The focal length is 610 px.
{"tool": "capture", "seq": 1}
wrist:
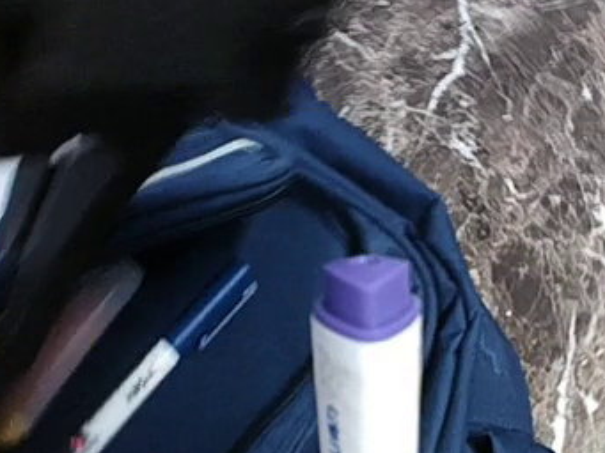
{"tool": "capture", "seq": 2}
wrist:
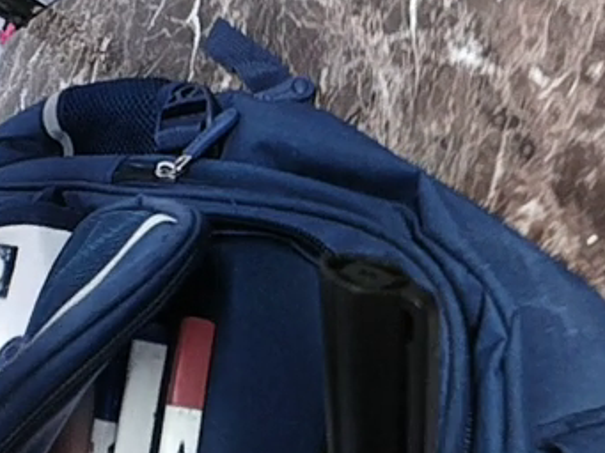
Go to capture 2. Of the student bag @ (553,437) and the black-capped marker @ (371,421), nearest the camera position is the black-capped marker.
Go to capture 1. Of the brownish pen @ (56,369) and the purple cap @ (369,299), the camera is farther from the brownish pen.
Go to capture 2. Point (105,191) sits 263 mm from the camera.
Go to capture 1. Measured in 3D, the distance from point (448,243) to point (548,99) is 180 mm.
